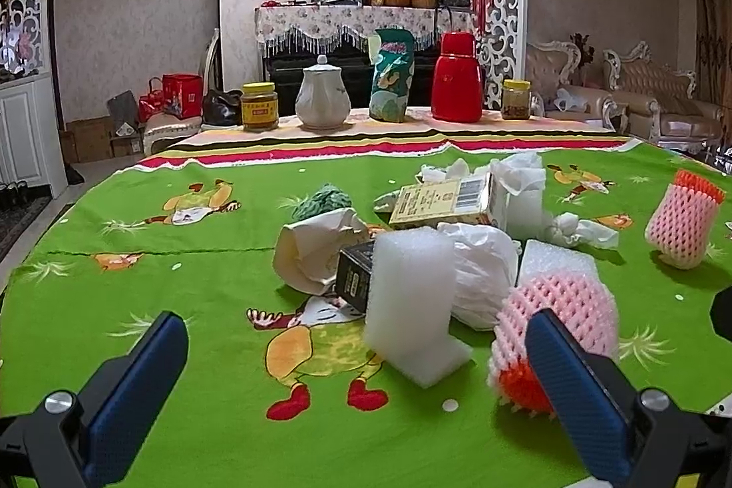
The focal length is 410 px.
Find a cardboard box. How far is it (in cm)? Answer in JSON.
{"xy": [475, 199], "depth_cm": 34.9}
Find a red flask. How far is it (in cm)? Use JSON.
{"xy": [456, 76], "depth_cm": 99.4}
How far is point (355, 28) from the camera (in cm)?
257.0
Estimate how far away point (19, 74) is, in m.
2.336
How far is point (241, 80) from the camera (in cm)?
273.4
